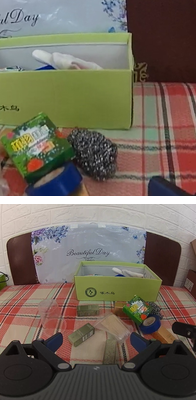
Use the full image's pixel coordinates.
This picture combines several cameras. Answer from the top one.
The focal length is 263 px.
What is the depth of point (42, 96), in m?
0.348
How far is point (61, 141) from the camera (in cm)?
27.6
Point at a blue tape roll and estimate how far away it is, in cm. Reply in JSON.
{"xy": [56, 184], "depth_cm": 23.5}
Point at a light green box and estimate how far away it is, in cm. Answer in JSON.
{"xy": [42, 100], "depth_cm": 35.3}
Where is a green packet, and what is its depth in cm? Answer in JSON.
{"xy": [36, 146], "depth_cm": 27.8}
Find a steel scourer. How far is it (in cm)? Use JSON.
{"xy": [93, 153], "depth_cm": 28.0}
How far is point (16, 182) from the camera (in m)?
0.294
